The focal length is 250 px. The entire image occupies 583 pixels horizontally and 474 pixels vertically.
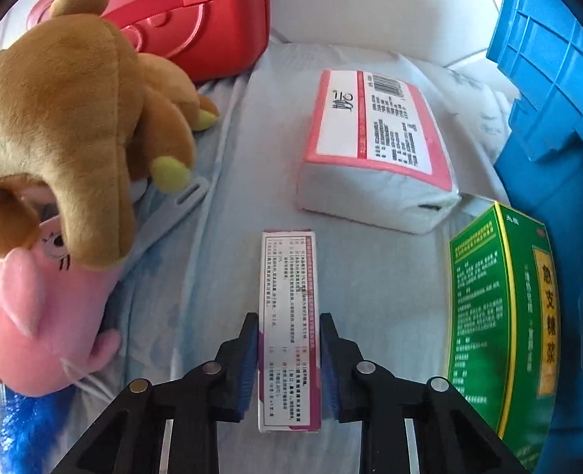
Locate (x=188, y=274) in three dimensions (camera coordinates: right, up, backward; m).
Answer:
(-0.061, -0.021, -0.136)

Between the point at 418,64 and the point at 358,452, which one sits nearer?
the point at 358,452

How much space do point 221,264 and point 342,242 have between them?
7.2cm

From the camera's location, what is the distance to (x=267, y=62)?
262 millimetres

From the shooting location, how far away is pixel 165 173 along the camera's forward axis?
9.7 centimetres

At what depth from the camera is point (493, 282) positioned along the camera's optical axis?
91 mm

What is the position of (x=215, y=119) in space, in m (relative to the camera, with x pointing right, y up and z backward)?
(-0.065, 0.104, -0.191)

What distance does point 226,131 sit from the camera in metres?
0.190

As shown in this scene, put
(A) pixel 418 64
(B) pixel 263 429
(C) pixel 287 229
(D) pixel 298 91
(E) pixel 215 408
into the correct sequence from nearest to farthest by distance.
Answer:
(E) pixel 215 408 → (B) pixel 263 429 → (C) pixel 287 229 → (D) pixel 298 91 → (A) pixel 418 64

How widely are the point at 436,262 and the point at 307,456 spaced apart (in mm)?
136

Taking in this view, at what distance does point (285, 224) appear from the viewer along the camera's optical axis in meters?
0.150

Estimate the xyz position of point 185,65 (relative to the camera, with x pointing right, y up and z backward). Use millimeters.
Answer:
(-112, 186, -200)

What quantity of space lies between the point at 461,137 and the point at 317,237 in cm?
19.2

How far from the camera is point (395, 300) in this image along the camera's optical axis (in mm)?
126

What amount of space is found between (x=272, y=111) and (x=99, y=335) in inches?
8.62

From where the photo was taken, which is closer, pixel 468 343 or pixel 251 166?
pixel 468 343

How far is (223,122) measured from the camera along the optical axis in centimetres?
19.6

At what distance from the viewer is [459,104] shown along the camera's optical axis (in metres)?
0.228

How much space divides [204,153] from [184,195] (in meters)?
0.043

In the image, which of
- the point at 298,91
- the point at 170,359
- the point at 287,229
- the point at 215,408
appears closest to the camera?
the point at 215,408

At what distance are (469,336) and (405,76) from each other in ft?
1.026

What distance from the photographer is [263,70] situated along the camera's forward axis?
0.815ft

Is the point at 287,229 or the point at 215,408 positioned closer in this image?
the point at 215,408
